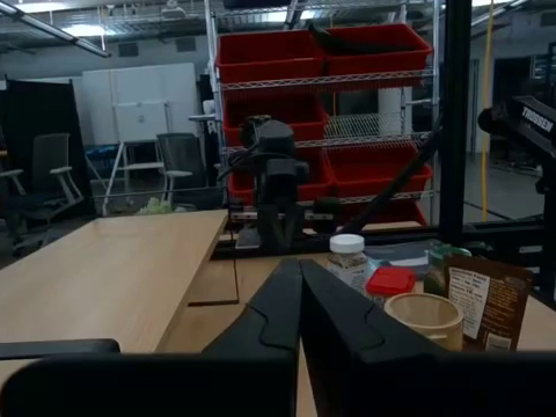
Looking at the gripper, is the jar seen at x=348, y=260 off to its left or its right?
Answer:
right
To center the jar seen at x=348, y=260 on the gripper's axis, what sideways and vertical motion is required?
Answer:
right 9.0cm; down 16.7cm
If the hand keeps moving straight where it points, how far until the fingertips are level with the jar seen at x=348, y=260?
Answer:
33.7cm
